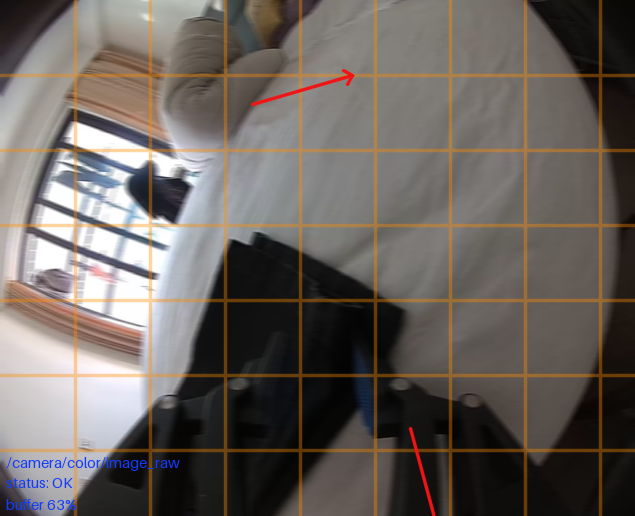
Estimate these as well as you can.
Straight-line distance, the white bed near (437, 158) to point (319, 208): 0.109 m.
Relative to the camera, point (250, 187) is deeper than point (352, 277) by 0.213 m.
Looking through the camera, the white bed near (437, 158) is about 0.128 m away.
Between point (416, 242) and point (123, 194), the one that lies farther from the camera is point (123, 194).
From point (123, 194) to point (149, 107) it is 1.111 m.
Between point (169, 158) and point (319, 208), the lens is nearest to point (319, 208).
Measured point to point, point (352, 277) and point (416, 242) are 0.047 m apart.
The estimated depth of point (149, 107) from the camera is 1.611 m.
